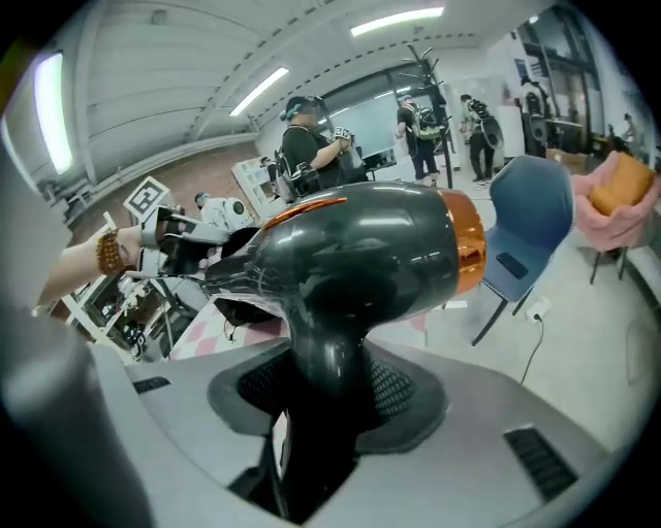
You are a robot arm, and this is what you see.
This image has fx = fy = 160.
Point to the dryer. (357, 248)
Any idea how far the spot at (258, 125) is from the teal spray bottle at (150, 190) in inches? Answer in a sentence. I can't find the teal spray bottle in this picture.
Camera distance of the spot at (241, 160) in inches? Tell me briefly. Estimated at 120.7 inches.
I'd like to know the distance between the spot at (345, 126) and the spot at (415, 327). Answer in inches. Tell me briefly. 168.7 inches
